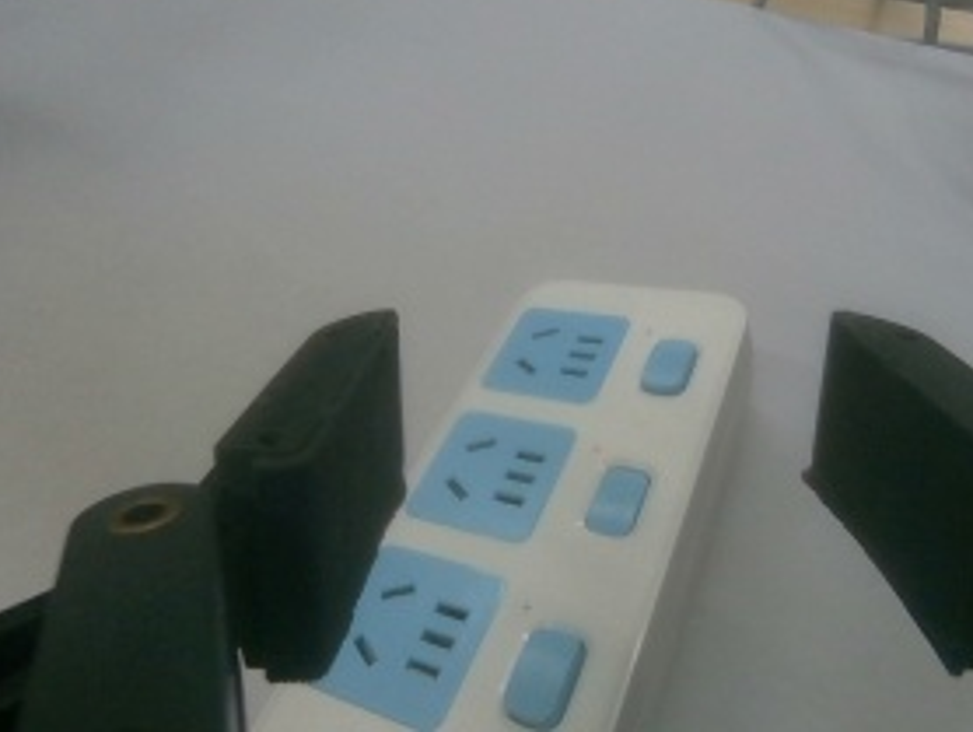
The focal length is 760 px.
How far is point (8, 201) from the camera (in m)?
0.340
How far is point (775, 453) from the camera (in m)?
0.224
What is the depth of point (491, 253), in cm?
29.6
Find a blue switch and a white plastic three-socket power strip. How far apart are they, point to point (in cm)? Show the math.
Blue switch: pixel (547, 663), depth ≈ 14.8 cm
White plastic three-socket power strip: pixel (526, 586), depth ≈ 16.2 cm
Gap across the image ≈ 1.1 cm
Depth gap = 16.2 - 14.8 = 1.4 cm
Straight-line distance = √(gap across the image² + depth gap²) = √(1.1² + 1.4²) = 1.8 cm
